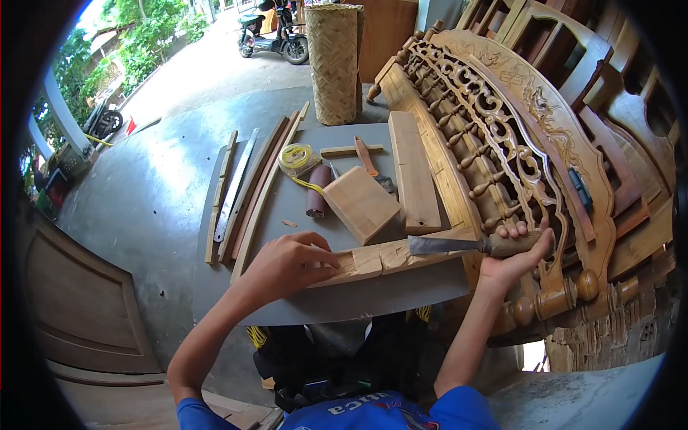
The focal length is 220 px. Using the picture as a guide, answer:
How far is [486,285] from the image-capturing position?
245 mm

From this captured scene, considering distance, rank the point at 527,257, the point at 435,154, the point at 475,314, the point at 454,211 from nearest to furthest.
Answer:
the point at 527,257 → the point at 475,314 → the point at 454,211 → the point at 435,154

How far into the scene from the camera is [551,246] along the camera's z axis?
19.9 centimetres

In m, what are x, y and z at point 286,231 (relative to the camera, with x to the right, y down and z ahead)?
(-0.111, 0.019, 0.351)

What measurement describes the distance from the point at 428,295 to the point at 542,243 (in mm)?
183

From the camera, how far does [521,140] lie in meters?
0.461

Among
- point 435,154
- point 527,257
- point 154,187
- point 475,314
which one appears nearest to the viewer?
point 527,257

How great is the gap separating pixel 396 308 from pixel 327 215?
182 mm

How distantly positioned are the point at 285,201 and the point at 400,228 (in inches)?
8.01

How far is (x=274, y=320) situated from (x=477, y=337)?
297mm

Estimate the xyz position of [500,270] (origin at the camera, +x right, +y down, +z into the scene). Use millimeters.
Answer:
(188, 65, 232)

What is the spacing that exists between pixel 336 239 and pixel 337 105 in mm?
971

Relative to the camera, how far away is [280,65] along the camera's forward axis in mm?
2036

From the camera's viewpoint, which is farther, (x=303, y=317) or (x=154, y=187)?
(x=154, y=187)

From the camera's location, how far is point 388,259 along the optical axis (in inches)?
11.63

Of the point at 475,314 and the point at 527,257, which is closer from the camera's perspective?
the point at 527,257

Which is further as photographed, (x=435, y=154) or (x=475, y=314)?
(x=435, y=154)

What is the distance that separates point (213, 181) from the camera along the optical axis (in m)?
0.387

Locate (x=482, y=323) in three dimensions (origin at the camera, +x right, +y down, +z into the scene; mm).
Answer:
(182, 147, 247)

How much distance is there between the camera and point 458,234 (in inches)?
12.08

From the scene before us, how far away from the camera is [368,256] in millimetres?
296

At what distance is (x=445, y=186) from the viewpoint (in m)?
0.661

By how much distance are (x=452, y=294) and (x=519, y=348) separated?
0.842 metres
